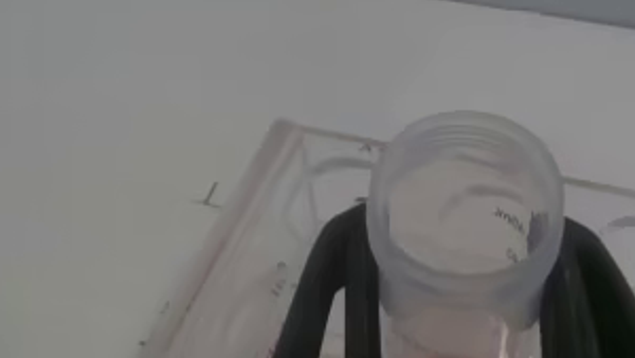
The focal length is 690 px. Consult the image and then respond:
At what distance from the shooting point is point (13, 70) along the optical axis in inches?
14.47

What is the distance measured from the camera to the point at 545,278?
10.6cm

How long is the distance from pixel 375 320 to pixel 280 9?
297mm

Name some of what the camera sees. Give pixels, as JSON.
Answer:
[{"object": "small clear round-bottomed tube", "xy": [456, 333]}]

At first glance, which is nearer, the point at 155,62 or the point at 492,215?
the point at 492,215

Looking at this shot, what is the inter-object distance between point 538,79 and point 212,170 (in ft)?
0.499

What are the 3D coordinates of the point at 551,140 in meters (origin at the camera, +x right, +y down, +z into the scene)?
(0.099, -0.016, 0.285)

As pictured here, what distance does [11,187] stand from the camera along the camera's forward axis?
0.308 meters

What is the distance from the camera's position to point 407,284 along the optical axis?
106 mm

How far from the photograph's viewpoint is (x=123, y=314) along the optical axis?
252mm

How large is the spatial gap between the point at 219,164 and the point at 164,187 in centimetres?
2.5

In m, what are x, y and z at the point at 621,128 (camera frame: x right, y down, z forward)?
(0.130, -0.022, 0.285)

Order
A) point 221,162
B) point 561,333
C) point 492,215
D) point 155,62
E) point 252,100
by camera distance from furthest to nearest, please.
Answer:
point 155,62, point 252,100, point 221,162, point 492,215, point 561,333

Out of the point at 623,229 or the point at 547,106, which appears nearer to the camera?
the point at 623,229

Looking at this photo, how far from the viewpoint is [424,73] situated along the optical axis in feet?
1.073

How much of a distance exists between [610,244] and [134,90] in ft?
0.749

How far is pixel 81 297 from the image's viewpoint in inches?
10.26

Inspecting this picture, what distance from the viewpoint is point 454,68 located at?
0.327m
